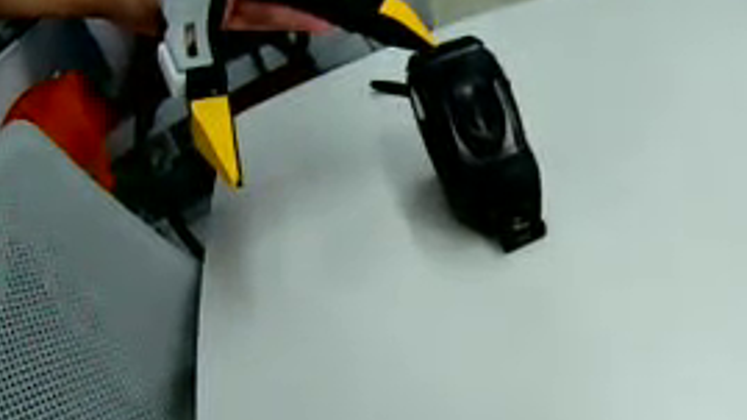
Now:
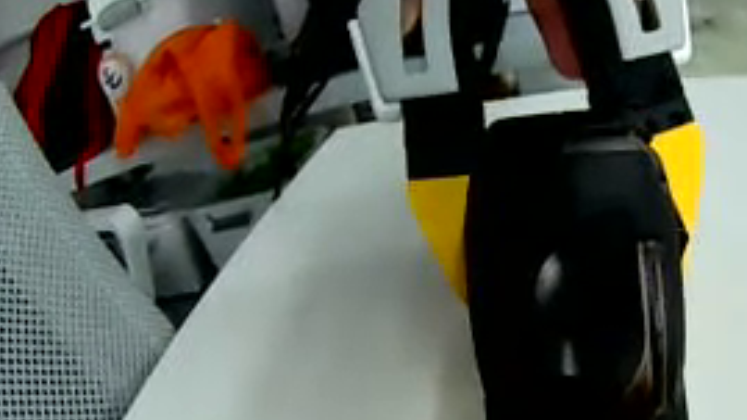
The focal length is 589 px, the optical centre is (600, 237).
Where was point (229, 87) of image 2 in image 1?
[86, 129]
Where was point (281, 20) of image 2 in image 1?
[109, 62]
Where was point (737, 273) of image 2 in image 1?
[547, 116]
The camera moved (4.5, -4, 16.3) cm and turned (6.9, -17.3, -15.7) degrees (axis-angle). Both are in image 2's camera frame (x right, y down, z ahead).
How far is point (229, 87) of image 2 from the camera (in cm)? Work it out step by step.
Same point in image 1: (86, 129)
Lens distortion: too large to triangulate
Depth ≈ 83.3 cm
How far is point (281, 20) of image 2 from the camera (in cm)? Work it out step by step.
Same point in image 1: (109, 62)
Lens distortion: too large to triangulate
Depth ≈ 108.3 cm
